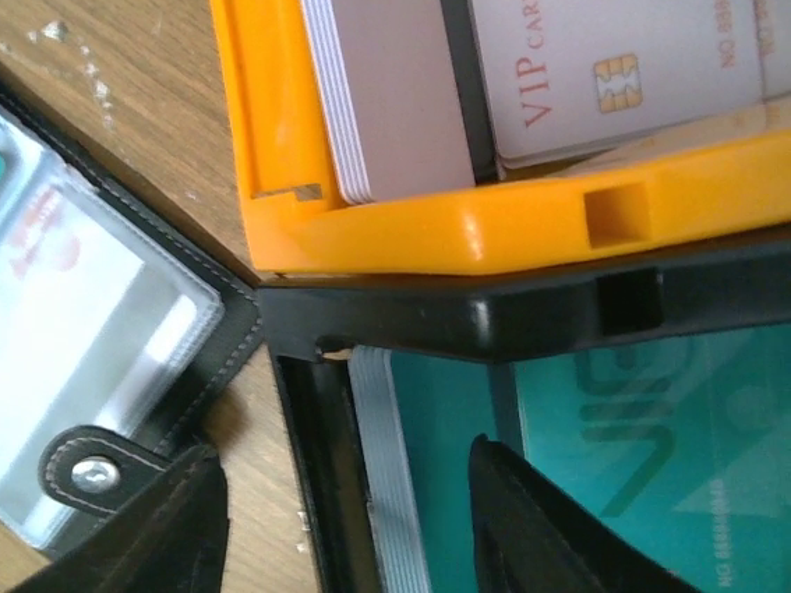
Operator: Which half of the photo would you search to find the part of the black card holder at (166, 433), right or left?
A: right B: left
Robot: B
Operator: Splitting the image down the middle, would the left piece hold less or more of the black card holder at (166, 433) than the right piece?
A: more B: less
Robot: A
